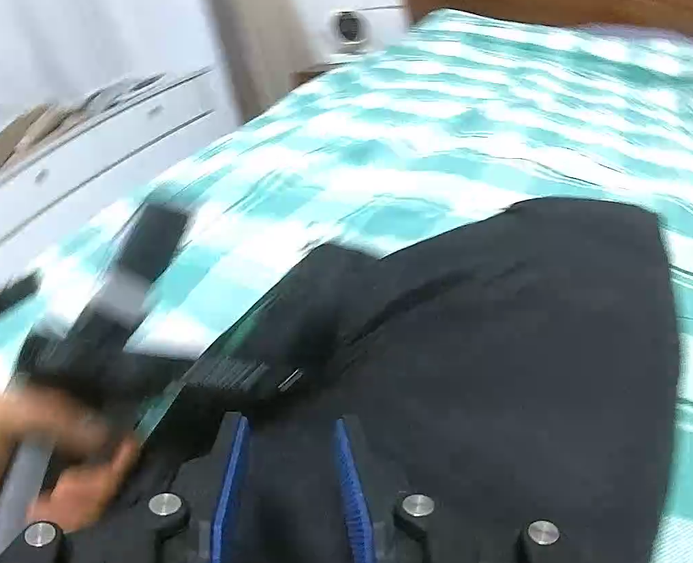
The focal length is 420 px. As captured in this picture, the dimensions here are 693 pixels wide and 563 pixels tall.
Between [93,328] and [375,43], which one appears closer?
[93,328]

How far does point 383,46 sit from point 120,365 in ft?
6.580

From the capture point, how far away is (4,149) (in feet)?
4.076

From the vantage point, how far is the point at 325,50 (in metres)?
1.757

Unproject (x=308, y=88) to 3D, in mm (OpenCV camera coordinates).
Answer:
(-94, -553, 1105)

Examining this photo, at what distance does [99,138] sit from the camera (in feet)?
4.797

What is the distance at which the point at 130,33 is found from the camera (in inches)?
69.20

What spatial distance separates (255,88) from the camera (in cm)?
186.6

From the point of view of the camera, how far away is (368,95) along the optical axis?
92.2cm

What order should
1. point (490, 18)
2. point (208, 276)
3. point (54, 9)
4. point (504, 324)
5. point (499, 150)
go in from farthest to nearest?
point (54, 9) → point (490, 18) → point (499, 150) → point (208, 276) → point (504, 324)

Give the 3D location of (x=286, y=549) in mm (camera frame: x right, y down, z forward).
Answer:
(-20, 102, 135)

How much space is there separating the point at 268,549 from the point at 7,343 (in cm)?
48.4

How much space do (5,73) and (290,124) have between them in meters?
1.779

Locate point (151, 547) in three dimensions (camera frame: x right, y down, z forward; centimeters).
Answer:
(-3.1, 4.4, 5.3)

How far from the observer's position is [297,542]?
137mm

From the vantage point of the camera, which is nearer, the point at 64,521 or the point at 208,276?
the point at 64,521

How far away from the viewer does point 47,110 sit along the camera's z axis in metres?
1.394

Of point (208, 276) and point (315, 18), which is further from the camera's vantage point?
point (315, 18)

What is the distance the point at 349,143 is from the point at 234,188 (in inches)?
8.30

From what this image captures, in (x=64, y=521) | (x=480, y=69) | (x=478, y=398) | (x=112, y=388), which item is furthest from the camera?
(x=480, y=69)

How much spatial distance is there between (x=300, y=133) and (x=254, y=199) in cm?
25.4

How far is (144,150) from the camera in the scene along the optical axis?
165.4 centimetres

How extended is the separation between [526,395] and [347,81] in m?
1.094
